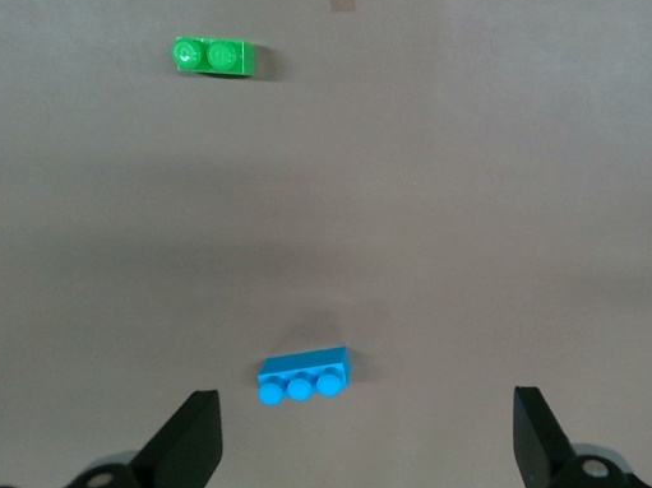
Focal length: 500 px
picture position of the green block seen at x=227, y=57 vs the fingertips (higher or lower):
higher
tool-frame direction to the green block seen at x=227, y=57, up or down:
up
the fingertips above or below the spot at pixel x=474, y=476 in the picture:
above
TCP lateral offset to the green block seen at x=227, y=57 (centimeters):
14.7 to the left
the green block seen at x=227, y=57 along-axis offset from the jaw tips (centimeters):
29.7
